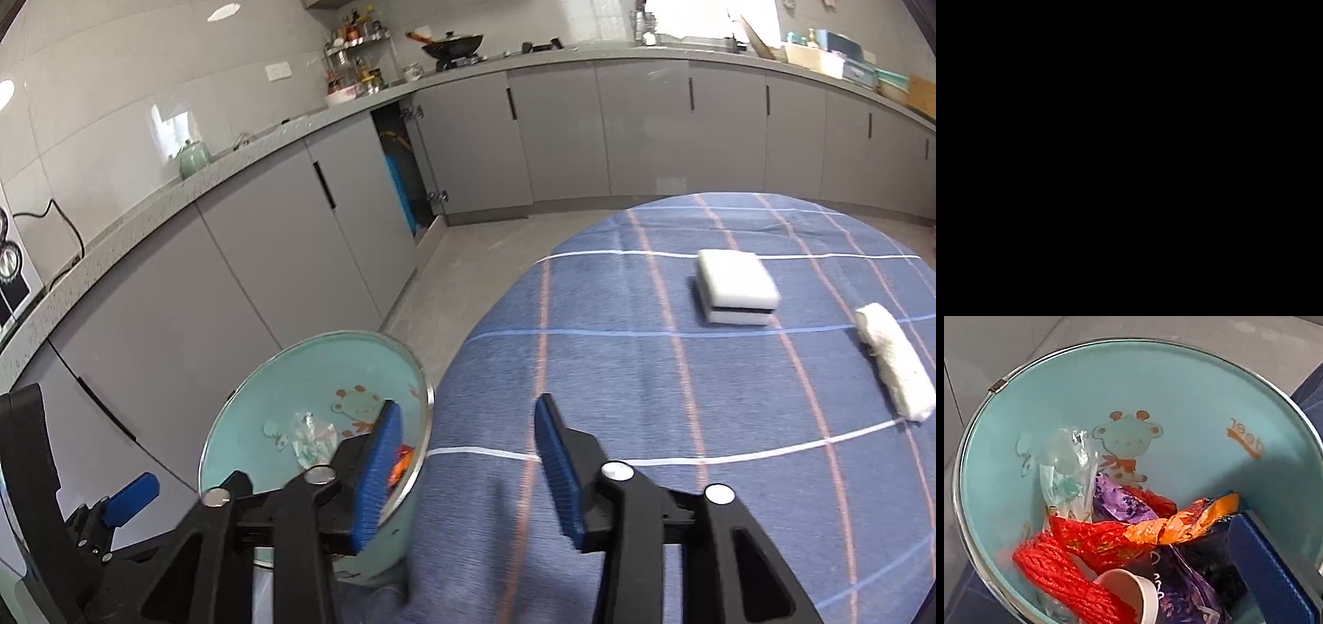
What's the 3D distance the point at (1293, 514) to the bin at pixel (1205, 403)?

4.5 inches.

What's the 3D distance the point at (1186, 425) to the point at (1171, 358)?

2.4 inches.

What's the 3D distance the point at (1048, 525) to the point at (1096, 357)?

5.4 inches.

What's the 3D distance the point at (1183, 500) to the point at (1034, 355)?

37.4 inches.

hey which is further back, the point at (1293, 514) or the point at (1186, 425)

The point at (1186, 425).

